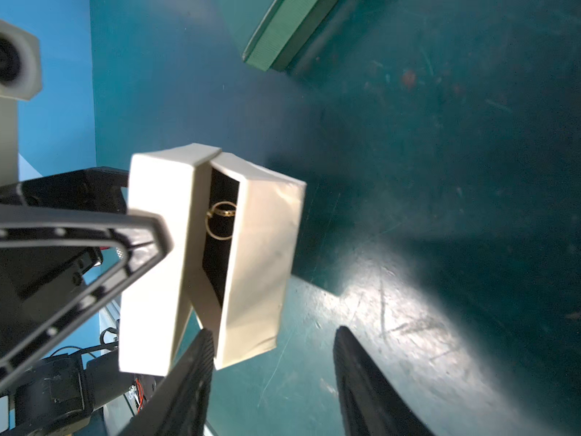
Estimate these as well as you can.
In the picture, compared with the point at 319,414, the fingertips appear higher.
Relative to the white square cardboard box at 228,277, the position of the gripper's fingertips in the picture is lower.
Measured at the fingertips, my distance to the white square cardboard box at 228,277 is 3.4cm.
